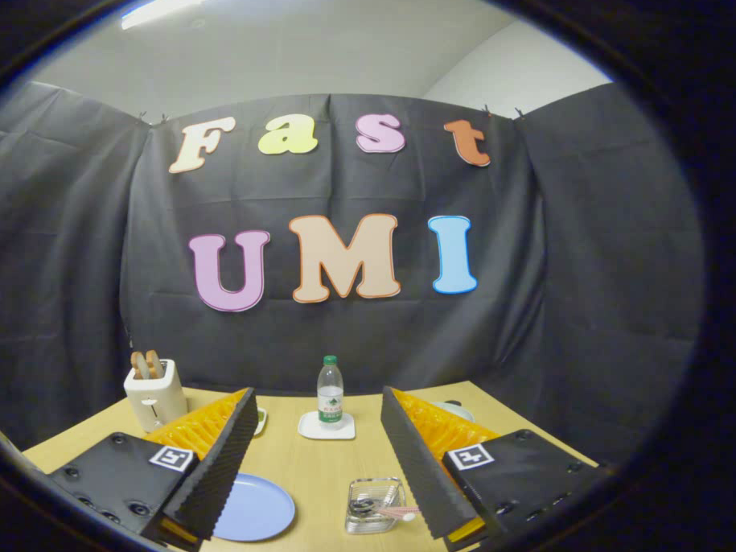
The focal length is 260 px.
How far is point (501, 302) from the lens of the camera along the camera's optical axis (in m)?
0.867

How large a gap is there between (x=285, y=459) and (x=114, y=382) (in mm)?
918

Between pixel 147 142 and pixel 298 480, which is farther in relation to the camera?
pixel 147 142

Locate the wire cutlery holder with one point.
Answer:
(375, 505)

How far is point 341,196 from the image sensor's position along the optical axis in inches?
32.86

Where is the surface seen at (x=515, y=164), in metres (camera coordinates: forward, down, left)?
(0.880, -0.531, -0.635)

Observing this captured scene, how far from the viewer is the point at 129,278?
74.1cm

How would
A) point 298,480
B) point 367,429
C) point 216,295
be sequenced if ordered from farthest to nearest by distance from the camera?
point 216,295
point 367,429
point 298,480

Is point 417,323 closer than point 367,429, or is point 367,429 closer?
point 367,429

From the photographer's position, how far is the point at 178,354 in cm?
76.2

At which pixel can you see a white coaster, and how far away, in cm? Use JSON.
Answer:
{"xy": [326, 426], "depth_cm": 53.6}

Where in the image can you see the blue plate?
(253,508)

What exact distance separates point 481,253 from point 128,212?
1.459 meters

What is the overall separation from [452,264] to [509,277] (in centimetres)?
23.5

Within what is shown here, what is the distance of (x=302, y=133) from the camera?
82.3 centimetres

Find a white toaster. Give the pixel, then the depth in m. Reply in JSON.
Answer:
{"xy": [155, 395], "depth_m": 0.379}

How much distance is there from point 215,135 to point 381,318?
1.038 metres

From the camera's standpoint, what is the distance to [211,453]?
57mm

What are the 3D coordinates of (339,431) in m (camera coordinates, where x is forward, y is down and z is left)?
(0.536, 0.435, 0.055)

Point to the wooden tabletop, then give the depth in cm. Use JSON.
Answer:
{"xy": [321, 463], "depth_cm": 40.3}

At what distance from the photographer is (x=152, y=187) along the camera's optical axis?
2.473 feet

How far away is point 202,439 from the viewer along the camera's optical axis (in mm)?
65
